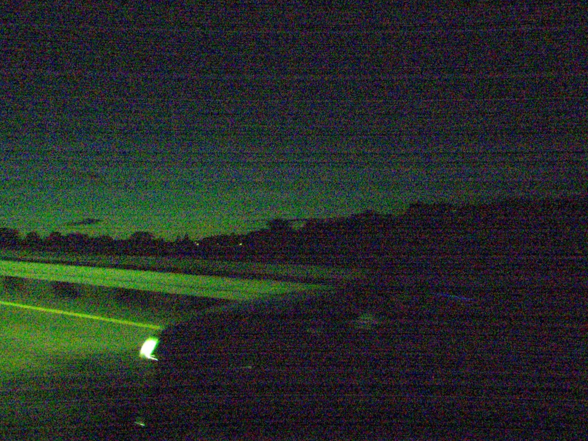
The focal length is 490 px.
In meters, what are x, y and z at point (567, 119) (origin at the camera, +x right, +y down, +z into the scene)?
(2.98, -1.05, 5.12)

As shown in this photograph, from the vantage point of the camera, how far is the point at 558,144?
492cm

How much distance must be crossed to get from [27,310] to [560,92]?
8488 millimetres

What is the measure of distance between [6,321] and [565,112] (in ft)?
26.3

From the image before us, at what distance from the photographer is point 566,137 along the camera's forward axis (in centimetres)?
533

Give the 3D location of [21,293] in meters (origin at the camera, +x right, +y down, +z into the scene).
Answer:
(-5.57, 1.44, 10.53)

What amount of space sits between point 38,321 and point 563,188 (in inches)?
290

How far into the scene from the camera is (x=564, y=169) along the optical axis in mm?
5048

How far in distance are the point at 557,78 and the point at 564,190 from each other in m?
1.14

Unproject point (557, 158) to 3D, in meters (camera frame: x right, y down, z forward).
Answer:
(2.81, -0.63, 5.03)

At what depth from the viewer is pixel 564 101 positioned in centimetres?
506

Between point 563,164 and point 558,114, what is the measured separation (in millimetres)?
565

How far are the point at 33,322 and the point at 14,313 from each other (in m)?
0.93

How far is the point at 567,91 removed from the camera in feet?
16.8

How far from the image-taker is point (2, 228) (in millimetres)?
73596

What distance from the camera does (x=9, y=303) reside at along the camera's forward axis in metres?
9.26

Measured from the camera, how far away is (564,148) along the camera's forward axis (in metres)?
5.08

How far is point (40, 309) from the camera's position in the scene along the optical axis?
8.65 m
